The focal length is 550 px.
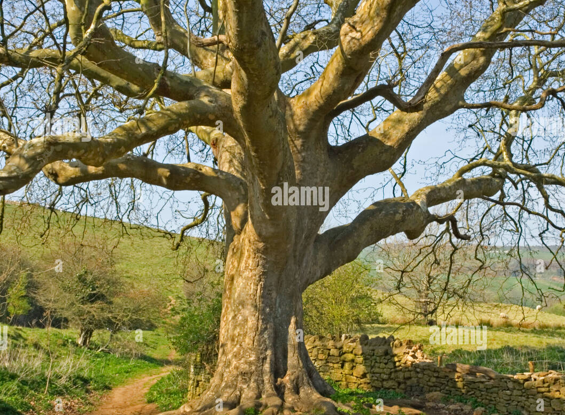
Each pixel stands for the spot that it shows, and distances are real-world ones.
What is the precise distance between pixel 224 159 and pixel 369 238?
9.22 feet

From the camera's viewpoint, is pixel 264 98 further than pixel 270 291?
No

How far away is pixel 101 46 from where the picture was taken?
7.43 m

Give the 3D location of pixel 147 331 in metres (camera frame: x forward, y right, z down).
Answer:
(26.00, -6.37, 5.88)

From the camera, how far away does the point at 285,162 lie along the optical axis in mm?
6808

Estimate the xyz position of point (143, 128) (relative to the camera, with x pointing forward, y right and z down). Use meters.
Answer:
(6.44, -1.62, -0.92)

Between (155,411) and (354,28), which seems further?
(155,411)

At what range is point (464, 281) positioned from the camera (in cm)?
1072

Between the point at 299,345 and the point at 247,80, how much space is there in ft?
13.5

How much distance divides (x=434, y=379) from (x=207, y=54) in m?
8.34

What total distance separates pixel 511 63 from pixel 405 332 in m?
14.0

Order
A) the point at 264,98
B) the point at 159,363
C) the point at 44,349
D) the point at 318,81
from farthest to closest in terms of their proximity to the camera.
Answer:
the point at 159,363 → the point at 44,349 → the point at 318,81 → the point at 264,98

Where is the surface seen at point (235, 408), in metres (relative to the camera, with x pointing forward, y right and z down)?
(7.14, -0.62, 2.64)

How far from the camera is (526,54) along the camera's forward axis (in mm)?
9472

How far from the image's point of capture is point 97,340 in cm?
2034

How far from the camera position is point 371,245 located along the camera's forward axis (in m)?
9.43

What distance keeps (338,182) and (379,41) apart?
9.38 feet

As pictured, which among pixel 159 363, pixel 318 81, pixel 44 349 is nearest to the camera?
pixel 318 81

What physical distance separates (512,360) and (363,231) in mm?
7965

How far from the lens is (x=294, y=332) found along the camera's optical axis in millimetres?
8023

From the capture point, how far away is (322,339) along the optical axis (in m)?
14.3

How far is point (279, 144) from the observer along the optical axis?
6.45 m

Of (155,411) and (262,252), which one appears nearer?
(262,252)
